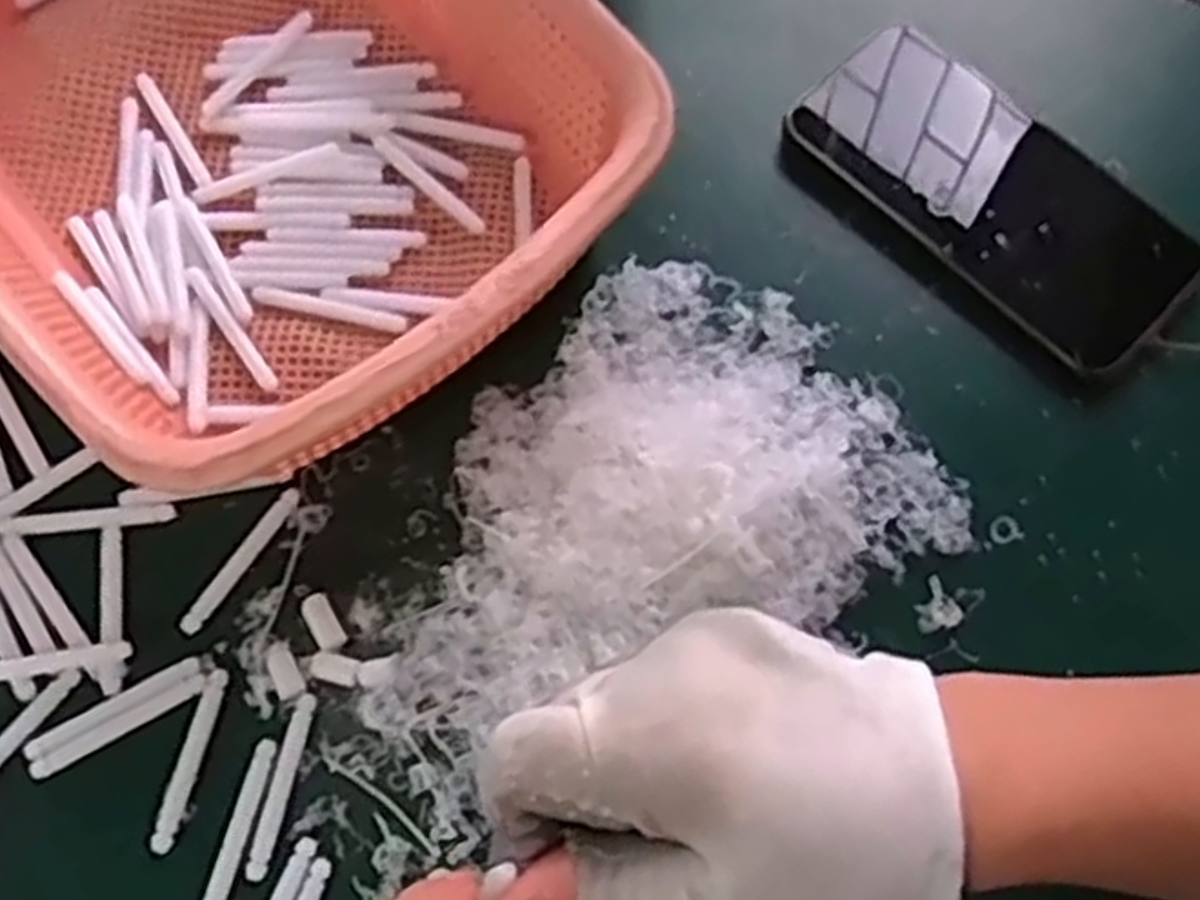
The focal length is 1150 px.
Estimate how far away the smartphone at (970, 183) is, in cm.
44.9
